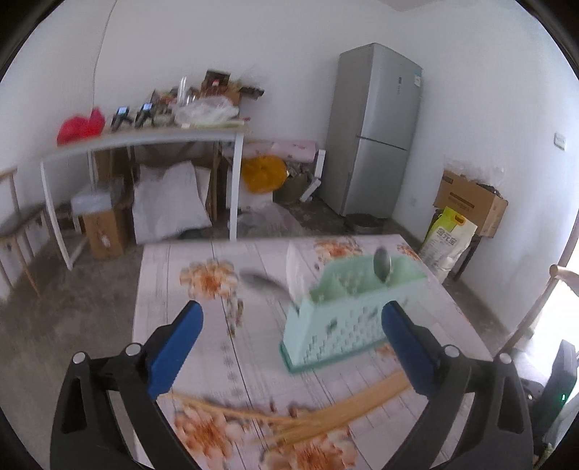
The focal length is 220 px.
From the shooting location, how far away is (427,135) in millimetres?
1504

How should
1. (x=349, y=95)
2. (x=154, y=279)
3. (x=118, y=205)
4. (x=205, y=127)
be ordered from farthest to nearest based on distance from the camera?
(x=349, y=95)
(x=118, y=205)
(x=205, y=127)
(x=154, y=279)

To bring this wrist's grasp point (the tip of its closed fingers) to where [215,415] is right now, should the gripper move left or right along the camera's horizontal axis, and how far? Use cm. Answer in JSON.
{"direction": "left", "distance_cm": 8.7}

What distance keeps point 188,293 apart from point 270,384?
211 millimetres

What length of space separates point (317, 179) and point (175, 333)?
6.808ft

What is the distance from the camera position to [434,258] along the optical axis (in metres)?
1.11

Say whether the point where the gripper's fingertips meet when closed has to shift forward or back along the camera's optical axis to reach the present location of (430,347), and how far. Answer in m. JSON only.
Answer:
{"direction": "back", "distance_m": 0.065}

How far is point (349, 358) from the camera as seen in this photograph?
11.53 inches

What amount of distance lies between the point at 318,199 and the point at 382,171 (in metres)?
0.74

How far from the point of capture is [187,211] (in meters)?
1.34

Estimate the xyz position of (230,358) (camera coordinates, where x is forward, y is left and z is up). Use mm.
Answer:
(268, 82, -158)

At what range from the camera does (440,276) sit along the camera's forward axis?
107.6cm

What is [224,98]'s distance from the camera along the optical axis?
77.7 centimetres

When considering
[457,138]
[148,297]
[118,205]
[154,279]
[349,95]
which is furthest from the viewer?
[349,95]

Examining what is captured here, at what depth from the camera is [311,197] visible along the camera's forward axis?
215.9 cm

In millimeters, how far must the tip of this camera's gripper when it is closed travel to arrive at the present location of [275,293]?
95

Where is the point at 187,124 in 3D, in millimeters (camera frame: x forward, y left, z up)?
(725, 407, 474)

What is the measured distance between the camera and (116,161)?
1.24m

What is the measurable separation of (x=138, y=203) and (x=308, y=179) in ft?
4.81

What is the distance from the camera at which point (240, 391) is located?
228 mm

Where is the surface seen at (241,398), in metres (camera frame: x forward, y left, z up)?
(0.220, 0.059, -0.191)

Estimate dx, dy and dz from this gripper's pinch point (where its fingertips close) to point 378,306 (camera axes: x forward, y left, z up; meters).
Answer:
(0.103, -0.101, -0.037)

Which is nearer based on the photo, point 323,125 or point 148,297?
point 148,297

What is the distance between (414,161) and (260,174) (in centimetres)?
138.6

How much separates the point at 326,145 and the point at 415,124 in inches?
35.62

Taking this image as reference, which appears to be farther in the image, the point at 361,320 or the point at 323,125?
the point at 323,125
